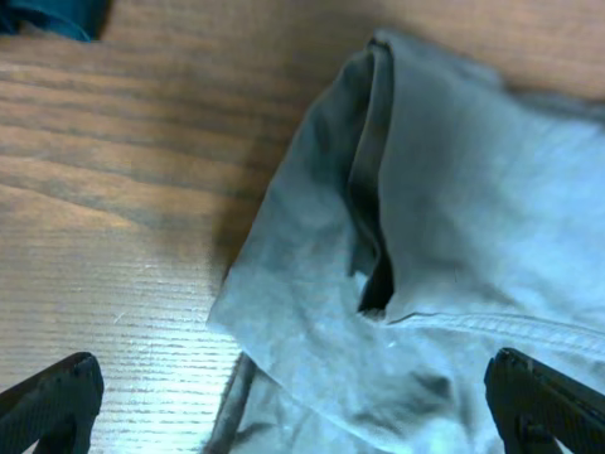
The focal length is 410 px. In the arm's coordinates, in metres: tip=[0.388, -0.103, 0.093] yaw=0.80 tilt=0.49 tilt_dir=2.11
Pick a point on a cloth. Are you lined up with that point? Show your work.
Cloth: pixel (473, 228)
Spot straight below the gripper: (263, 301)
Offset right in the picture ≈ 0.103 m
Offset up in the picture ≈ 0.036 m
Picture right, in the arm's axes = (cos(yaw), sin(yaw)) = (cos(0.80), sin(0.80)) = (0.697, 0.717)
Picture up, in the arm's axes = (-sin(yaw), cos(yaw)) = (-0.717, 0.697)
Move = offset right × picture right + offset up × picture up = 0.103 × (0.697, 0.717) + 0.036 × (-0.717, 0.697) = (0.046, 0.099) m
Target = tip + move = (0.388, -0.103) + (0.046, 0.099) = (0.434, -0.004) m
Distance to move = √(0.046² + 0.099²) = 0.109 m
Lined up (within 0.02 m)? 0.109 ≥ 0.02, so no
